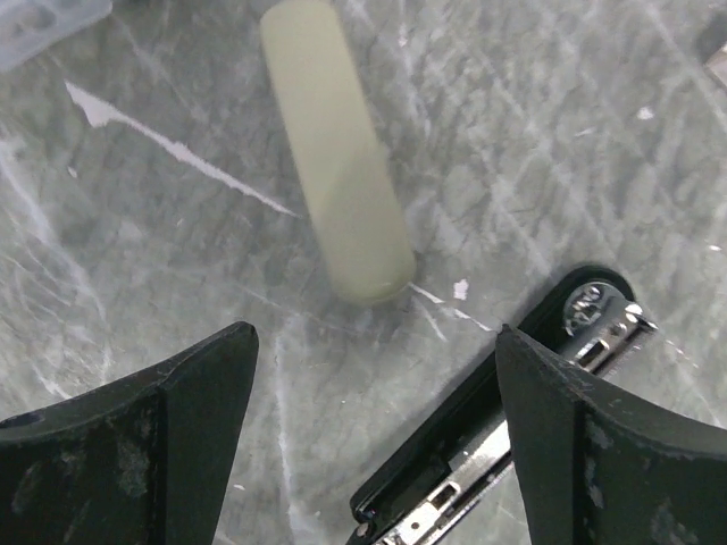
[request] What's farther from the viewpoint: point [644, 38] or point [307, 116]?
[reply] Point [644, 38]
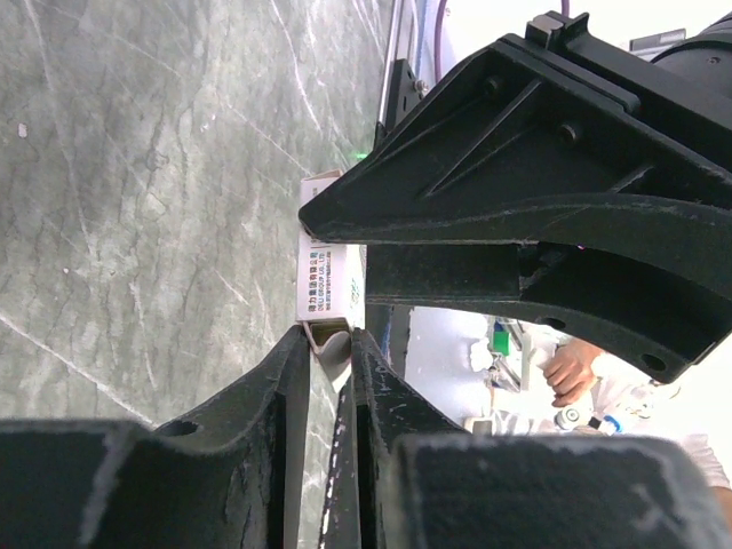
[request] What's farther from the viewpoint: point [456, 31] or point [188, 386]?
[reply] Point [456, 31]
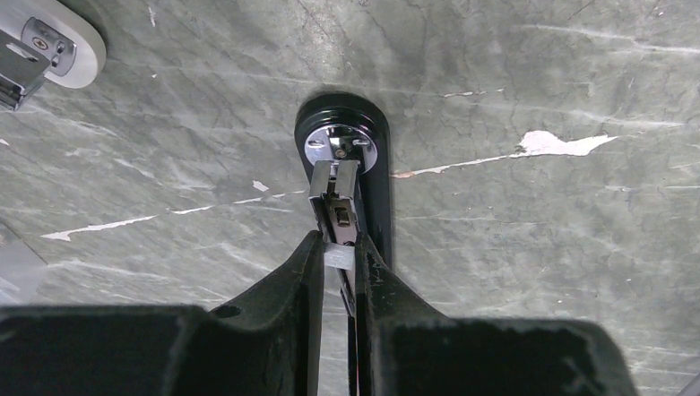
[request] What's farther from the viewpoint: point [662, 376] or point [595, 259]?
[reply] Point [662, 376]
